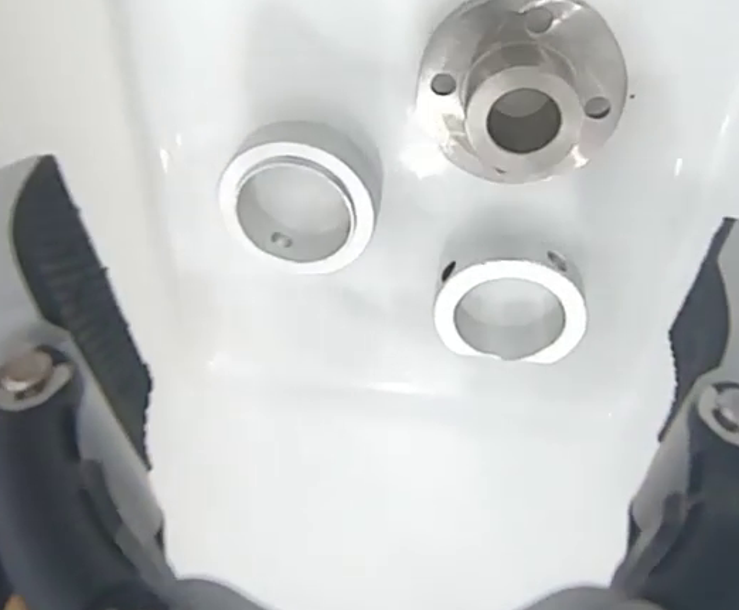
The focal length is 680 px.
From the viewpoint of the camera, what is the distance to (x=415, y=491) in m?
0.32

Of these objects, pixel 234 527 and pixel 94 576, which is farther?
pixel 234 527

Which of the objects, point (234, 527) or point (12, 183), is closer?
point (12, 183)

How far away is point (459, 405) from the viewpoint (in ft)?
0.90

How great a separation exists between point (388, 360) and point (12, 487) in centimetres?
19.2

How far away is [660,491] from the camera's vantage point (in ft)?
0.29

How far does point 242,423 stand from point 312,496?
54mm

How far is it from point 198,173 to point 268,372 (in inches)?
3.64

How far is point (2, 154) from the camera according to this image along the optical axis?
0.23 metres

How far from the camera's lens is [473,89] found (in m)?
0.16

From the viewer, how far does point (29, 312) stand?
0.09 meters

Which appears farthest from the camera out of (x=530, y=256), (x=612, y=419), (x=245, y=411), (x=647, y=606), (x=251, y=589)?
(x=251, y=589)

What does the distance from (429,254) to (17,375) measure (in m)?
0.15

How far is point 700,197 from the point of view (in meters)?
0.20

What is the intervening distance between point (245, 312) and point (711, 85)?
17.4 centimetres

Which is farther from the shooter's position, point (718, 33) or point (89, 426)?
point (718, 33)

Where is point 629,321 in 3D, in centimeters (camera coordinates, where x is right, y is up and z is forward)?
(8.9, -0.6, 23.3)

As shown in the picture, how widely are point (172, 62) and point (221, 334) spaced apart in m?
0.11

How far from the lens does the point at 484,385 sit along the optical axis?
0.26m

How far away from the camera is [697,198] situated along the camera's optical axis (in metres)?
0.20

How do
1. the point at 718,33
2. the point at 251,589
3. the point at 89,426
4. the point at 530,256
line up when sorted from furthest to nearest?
the point at 251,589 → the point at 530,256 → the point at 718,33 → the point at 89,426

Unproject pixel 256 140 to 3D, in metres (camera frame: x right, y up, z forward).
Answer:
(-0.034, 0.049, 0.198)

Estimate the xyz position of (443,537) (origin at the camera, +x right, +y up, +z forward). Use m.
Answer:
(0.035, -0.109, 0.337)
